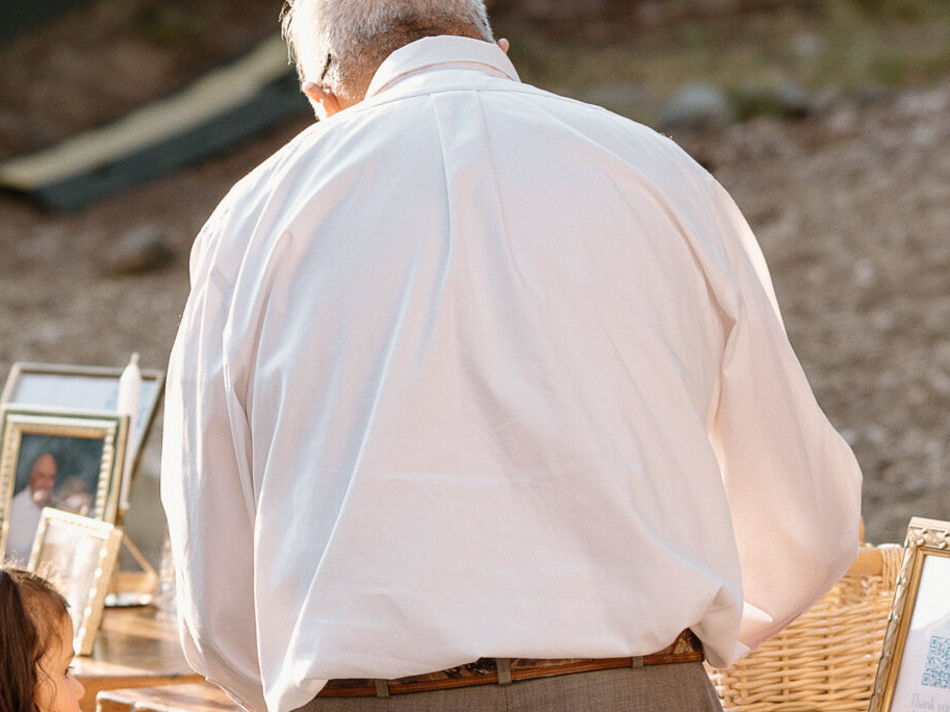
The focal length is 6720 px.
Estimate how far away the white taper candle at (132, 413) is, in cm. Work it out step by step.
Endpoints: (129, 358), (125, 507)
True size ≈ 19.7 cm
Apparent size = sqrt((129 - 125)^2 + (507 - 358)^2) = 149 px
Depth = focal length * true size / apparent size = 6720 * 19.7 / 149 = 888.5 cm
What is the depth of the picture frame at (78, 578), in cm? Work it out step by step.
Endpoints: (109, 522), (74, 654)
True size ≈ 17.4 cm
Apparent size = sqrt((109 - 74)^2 + (654 - 522)^2) = 137 px
Depth = focal length * true size / apparent size = 6720 * 17.4 / 137 = 853.5 cm
